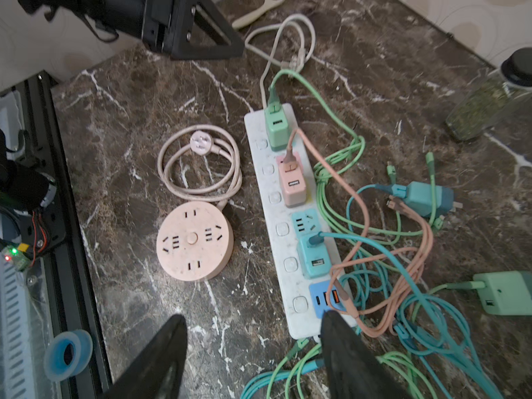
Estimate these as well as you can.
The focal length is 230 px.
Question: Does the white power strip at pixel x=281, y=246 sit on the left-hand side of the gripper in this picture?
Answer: No

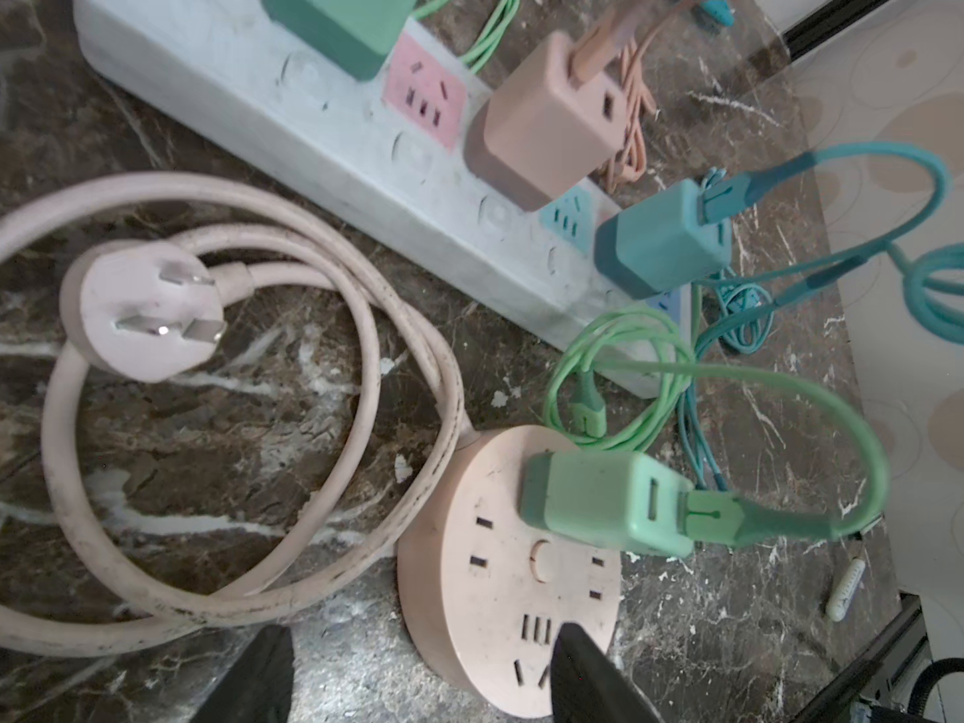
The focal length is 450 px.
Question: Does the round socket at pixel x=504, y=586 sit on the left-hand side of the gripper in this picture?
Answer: No

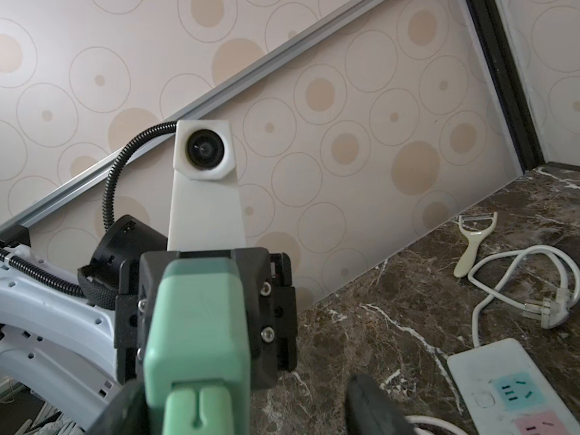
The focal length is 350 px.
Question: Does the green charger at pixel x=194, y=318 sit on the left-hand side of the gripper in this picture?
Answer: Yes

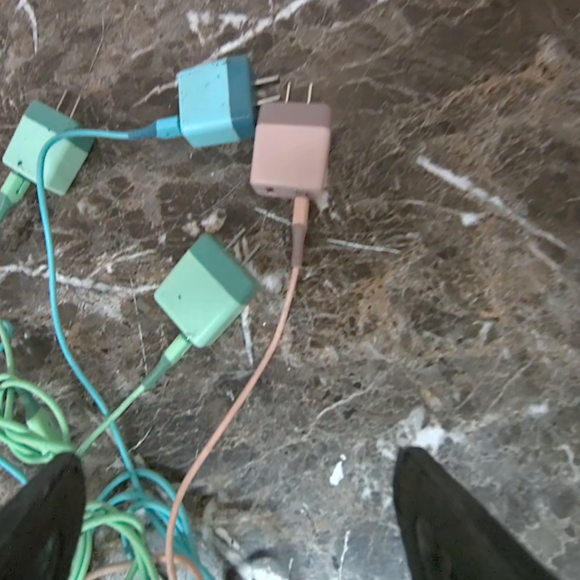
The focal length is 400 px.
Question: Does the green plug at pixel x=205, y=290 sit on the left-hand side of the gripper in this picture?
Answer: Yes

